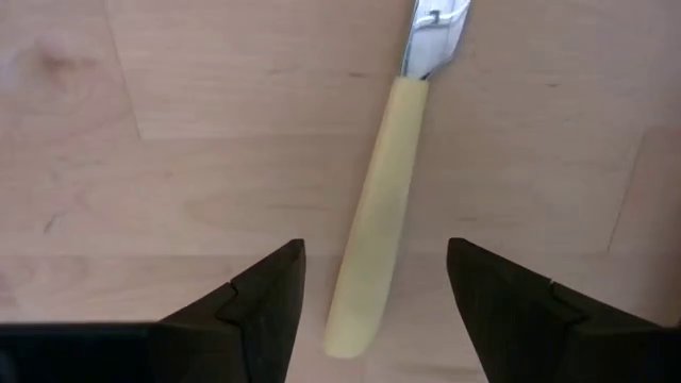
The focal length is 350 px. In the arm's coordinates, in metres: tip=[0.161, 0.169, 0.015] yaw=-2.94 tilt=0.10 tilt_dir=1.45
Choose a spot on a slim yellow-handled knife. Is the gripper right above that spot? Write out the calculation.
Slim yellow-handled knife: pixel (375, 217)
Where the gripper would land: (372, 218)
Offset right in the image ≈ 0.001 m
Offset up in the image ≈ 0.000 m
Image right, in the arm's axes = (cos(yaw), sin(yaw)) = (cos(-2.94), sin(-2.94)) = (-0.980, -0.200)
Image up, in the arm's axes = (-sin(yaw), cos(yaw)) = (0.200, -0.980)
Move = offset right * image right + offset up * image up = 0.001 * (-0.980, -0.200) + 0.000 * (0.200, -0.980) = (-0.001, 0.000) m
Goal = tip + move = (0.161, 0.169) + (-0.001, 0.000) = (0.160, 0.169) m
Distance to move = sqrt((-0.001)^2 + 0.000^2) = 0.001 m
Lined up (within 0.02 m)? 0.001 < 0.02, so yes
